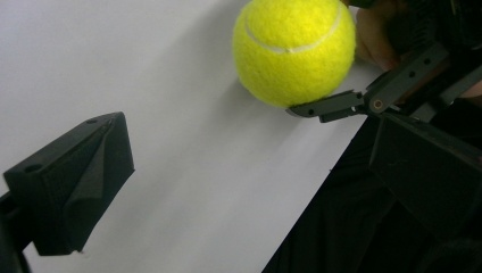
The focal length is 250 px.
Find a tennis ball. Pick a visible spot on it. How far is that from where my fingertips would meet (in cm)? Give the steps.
Where the fingertips would meet: at (252, 125), depth ≈ 10.8 cm
Tennis ball: at (293, 34), depth ≈ 11.3 cm
Forward = object depth - fingertip depth = 11.3 - 10.8 = 0.5 cm
Right of the fingertips ≈ 1.9 cm
Down from the fingertips ≈ -4.2 cm
Straight-line distance = √(forward² + right² + down²) = √(0.5² + 1.9² + (-4.2)²) = 4.6 cm
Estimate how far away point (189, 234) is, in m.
0.181
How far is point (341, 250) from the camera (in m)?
0.265
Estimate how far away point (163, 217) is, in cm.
17.5
